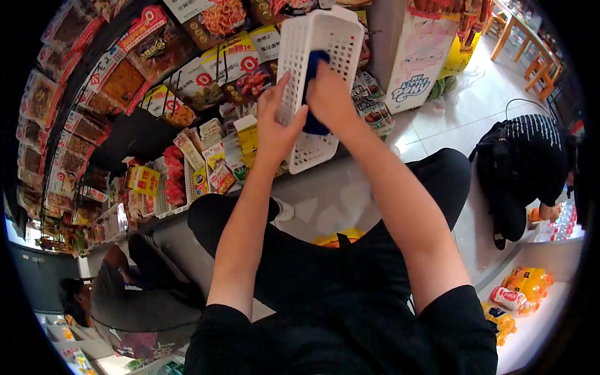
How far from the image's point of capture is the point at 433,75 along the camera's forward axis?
1.813 feet

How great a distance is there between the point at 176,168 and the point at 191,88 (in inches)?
14.22

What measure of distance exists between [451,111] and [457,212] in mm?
851

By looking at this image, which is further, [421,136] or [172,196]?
[421,136]

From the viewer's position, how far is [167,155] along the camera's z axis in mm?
762

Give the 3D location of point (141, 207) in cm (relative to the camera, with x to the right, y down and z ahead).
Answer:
(-84.5, 14.2, 78.3)

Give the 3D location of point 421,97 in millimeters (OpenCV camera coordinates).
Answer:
(577, -392, 692)

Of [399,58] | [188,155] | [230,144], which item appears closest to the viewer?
[399,58]

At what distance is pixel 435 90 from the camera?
0.710m

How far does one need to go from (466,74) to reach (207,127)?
4.211ft

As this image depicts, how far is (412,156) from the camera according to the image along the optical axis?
77.3 cm

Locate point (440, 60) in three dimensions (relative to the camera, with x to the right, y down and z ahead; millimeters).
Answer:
(539, -456, 458)

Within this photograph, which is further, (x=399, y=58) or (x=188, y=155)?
(x=188, y=155)

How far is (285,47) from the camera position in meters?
0.250

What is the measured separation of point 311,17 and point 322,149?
277 millimetres

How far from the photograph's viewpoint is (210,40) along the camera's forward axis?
40.3cm

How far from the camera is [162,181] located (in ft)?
2.766

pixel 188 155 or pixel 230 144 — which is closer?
pixel 230 144

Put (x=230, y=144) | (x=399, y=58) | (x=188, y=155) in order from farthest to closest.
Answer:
(x=188, y=155) > (x=230, y=144) > (x=399, y=58)

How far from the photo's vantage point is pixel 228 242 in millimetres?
300

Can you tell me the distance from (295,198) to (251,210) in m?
0.728

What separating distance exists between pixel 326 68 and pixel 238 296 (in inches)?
16.27

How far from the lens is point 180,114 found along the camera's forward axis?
62.7 cm
